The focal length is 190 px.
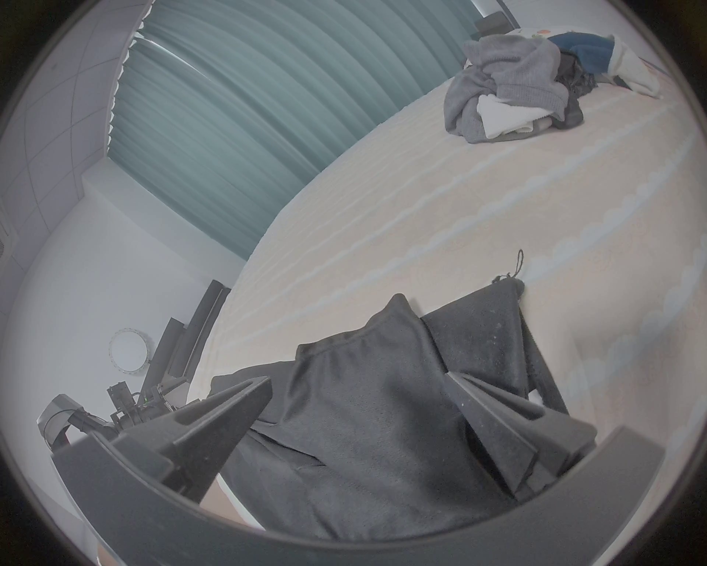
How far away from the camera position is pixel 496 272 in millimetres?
122

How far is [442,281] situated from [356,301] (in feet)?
0.314

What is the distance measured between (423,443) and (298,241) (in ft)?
1.661

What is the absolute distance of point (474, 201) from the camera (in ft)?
0.557

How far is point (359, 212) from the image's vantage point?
33.8 centimetres

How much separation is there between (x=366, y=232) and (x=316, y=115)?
4.505ft

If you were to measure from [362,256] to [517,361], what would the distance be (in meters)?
0.206

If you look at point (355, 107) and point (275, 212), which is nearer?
point (355, 107)

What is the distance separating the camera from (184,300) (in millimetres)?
1758

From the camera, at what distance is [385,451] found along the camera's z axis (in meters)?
0.100

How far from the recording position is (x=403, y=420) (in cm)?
10.5

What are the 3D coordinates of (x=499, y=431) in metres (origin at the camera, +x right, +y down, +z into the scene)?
(0.050, 0.051, 0.044)

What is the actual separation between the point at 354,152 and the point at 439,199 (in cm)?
76.2

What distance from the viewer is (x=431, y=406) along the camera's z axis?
3.90 inches

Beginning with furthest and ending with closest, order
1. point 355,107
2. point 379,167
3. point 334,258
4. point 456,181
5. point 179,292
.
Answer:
point 179,292, point 355,107, point 379,167, point 334,258, point 456,181

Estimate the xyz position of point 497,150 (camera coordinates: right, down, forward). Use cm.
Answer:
(18.7, -17.0, 17.8)

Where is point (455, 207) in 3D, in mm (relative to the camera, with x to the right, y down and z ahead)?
(112, -82, 185)

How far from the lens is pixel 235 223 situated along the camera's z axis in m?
1.908

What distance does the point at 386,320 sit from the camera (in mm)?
159

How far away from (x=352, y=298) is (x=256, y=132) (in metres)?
1.672

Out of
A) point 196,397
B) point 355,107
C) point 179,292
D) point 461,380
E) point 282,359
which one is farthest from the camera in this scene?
point 179,292

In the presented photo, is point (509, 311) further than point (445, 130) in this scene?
No

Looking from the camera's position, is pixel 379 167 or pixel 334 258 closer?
pixel 334 258
